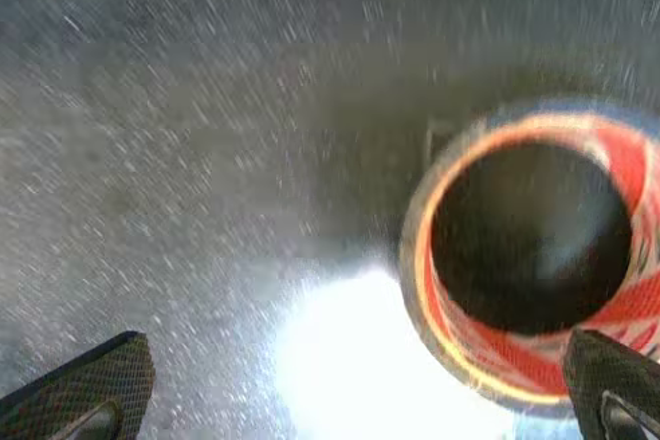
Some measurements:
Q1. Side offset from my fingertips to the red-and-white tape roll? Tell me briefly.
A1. It's 75 millimetres right.

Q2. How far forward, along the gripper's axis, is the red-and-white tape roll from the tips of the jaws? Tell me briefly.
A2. Something like 65 millimetres.

